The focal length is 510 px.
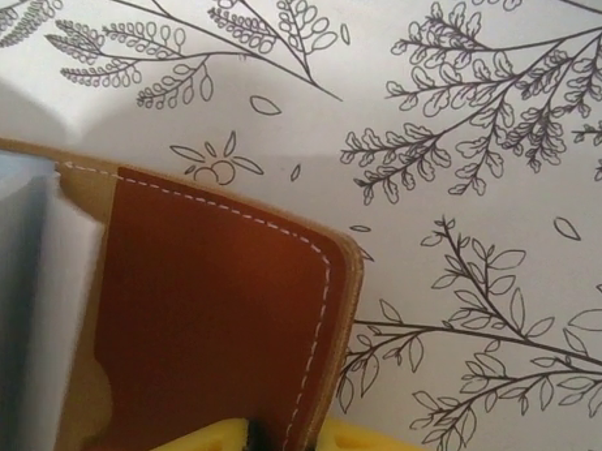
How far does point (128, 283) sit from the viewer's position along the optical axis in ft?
0.33

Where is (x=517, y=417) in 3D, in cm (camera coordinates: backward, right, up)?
(-9.9, 4.2, -3.7)

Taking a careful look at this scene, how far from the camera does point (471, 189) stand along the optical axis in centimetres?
9.7

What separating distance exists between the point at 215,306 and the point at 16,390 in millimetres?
45

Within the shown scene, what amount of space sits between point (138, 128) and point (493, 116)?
0.07 metres

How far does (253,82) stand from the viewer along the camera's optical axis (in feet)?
0.33

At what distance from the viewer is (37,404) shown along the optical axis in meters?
0.10

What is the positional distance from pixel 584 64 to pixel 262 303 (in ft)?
0.23

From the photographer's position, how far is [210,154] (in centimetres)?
10.3

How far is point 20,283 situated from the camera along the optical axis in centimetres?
9.7

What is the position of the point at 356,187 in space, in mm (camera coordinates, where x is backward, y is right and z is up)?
(-100, 11, 7)

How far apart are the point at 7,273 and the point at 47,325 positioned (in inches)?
0.50

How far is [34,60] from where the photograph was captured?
0.351 ft

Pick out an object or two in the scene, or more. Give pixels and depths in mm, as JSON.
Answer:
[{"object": "card holder", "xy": [203, 313], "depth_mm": 95}]

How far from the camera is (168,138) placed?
104 mm
